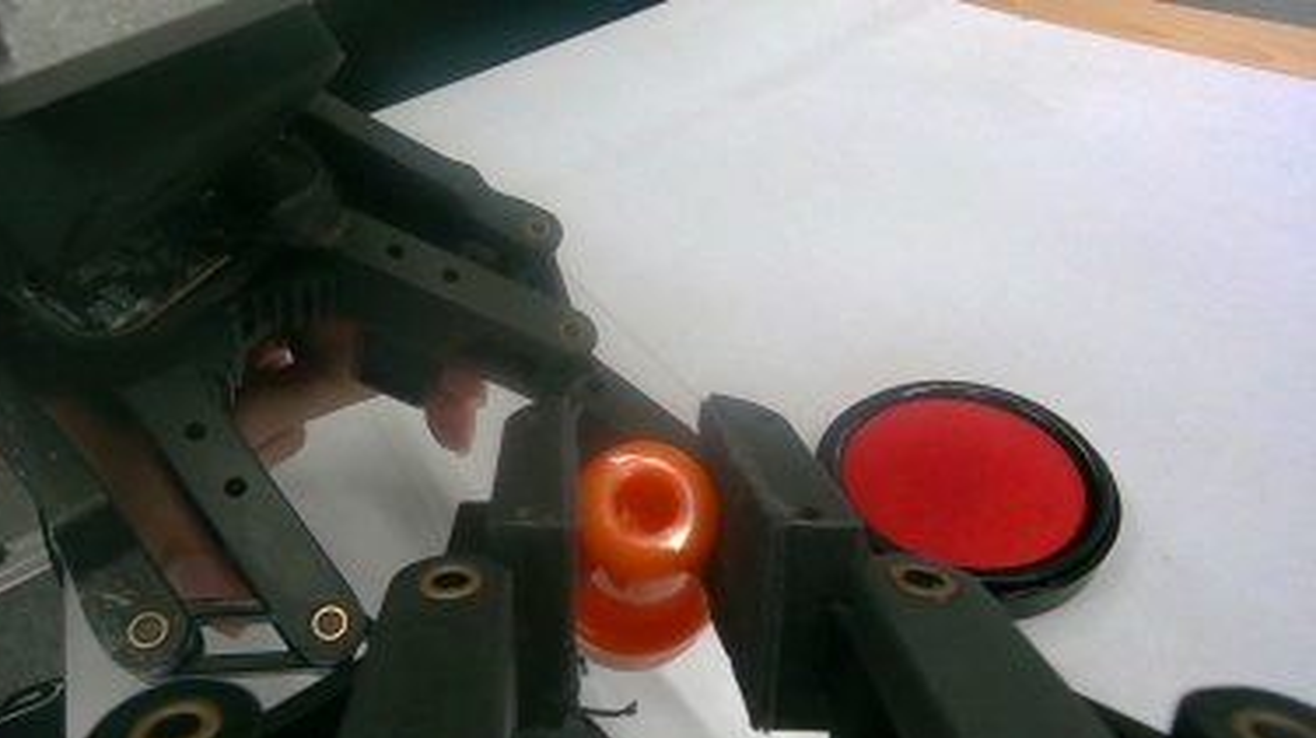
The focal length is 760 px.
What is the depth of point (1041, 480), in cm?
18.3
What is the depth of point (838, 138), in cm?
34.0
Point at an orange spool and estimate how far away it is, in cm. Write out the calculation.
Location: (649, 498)
Edges: (647, 442), (647, 666)
Apparent size = 666 - 442 = 224 px
True size ≈ 2.9 cm
Depth = focal length · true size / apparent size = 760 · 2.9 / 224 = 9.8 cm
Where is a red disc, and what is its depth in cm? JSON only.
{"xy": [964, 480], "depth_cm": 18.7}
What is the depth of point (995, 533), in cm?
17.5
